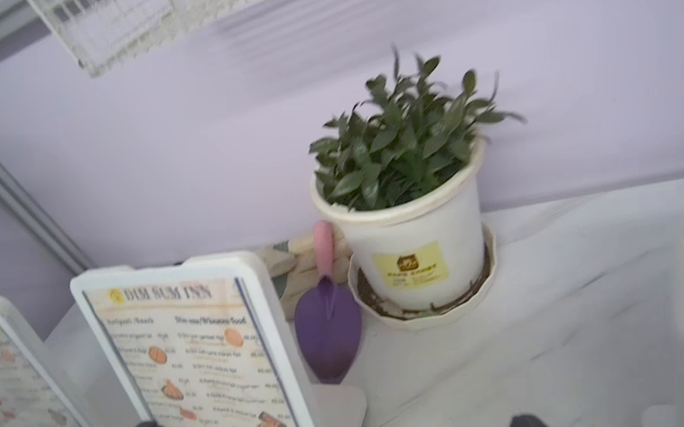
Input: Distance of point 79,174 from the lens? Tell me briefly.
Output: I'd say 24.5in.
Input: Distance of point 85,85 from the lens? Tell me briefly.
Output: I'd say 20.6in.
Input: Distance of point 260,316 from the lens? Tell me briefly.
Output: I'd say 8.9in.
Input: Distance of point 561,27 from the lens? Tell me briefly.
Output: I'd say 15.0in.
